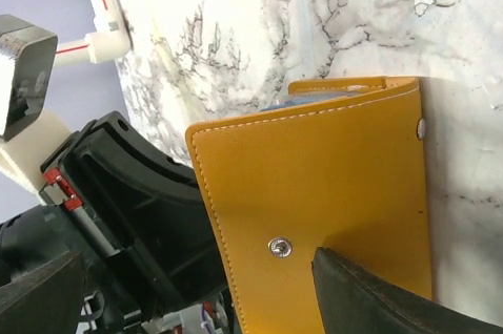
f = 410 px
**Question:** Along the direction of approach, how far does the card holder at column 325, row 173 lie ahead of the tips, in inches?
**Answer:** Approx. 0.5 in.

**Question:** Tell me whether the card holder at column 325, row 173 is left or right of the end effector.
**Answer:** It's right for the card holder at column 325, row 173.

